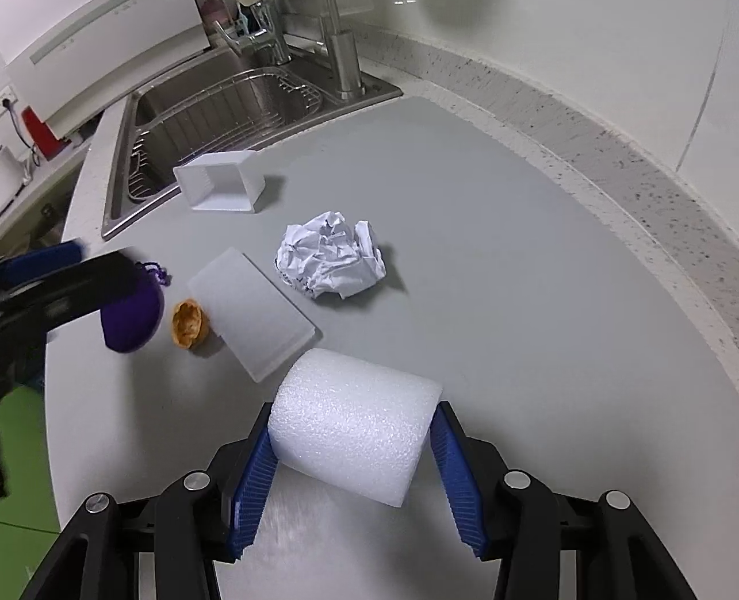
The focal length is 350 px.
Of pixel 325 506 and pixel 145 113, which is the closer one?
pixel 325 506

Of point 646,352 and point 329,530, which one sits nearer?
point 329,530

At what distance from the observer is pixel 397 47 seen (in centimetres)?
40.9

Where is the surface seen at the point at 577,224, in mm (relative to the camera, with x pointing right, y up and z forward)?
(166, 63, 244)

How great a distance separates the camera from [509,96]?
301 mm

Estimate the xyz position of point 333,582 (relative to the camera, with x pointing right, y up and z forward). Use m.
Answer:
(-0.017, -0.143, 0.137)

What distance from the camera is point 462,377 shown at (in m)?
0.19

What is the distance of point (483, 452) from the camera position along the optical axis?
0.279 ft

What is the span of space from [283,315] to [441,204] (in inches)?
5.82

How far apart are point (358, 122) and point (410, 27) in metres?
0.18

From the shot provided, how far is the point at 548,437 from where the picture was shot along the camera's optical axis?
166mm

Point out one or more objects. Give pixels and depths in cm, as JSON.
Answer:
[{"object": "white foam roll", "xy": [353, 425], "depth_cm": 9.5}, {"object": "crumpled paper ball", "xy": [333, 261], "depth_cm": 20.0}, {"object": "translucent plastic lid", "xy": [253, 310], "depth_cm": 23.2}, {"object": "white bin", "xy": [221, 180], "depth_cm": 28.3}, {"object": "purple pouch", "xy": [134, 313], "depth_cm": 24.0}]

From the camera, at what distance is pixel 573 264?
0.23m

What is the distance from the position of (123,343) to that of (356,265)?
7.68 inches

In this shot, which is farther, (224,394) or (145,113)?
(145,113)

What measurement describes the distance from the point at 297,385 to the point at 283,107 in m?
0.57

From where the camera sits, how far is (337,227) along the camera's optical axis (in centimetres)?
20.6

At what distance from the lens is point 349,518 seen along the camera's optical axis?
0.513ft
